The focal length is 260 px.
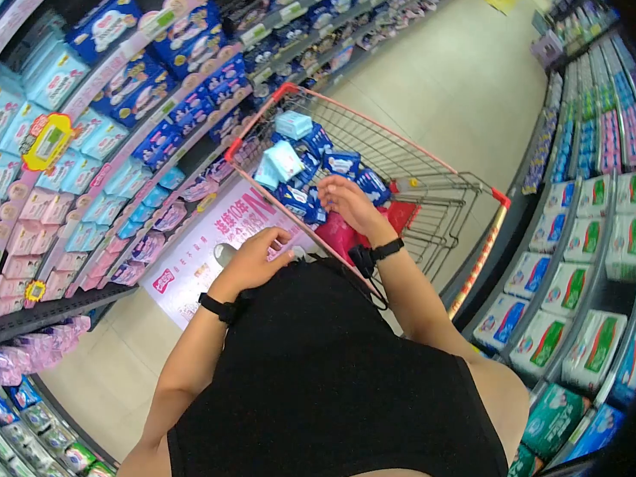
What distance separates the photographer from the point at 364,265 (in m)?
0.530

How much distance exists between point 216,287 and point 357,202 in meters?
0.294

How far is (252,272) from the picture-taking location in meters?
0.437

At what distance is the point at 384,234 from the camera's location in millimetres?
502

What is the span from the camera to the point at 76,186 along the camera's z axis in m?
0.438

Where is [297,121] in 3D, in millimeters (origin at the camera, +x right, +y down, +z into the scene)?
(-62, -401, 844)

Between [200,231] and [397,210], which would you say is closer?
[397,210]

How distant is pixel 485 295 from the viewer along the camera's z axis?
1256 mm

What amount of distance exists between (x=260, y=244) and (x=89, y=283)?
0.971 meters

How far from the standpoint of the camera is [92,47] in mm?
234

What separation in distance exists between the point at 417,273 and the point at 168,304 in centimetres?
144.1

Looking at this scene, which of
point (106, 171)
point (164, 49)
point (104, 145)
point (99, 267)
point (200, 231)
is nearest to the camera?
point (164, 49)

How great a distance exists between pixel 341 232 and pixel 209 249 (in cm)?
83.5

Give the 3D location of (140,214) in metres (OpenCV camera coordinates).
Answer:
(-0.687, -0.089, 0.860)

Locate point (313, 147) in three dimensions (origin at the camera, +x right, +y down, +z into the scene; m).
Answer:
(-0.009, -0.337, 0.946)

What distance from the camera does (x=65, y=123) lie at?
289mm

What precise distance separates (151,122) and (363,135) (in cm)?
66.3

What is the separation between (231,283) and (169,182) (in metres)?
0.698

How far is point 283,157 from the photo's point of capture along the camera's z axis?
819 millimetres

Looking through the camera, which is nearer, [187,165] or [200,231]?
[187,165]

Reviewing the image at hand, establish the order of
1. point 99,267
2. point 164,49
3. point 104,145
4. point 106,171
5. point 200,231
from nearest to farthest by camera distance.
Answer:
point 164,49
point 104,145
point 106,171
point 99,267
point 200,231

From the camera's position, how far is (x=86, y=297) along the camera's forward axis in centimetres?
84.6

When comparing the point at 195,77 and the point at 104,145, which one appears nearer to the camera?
the point at 104,145
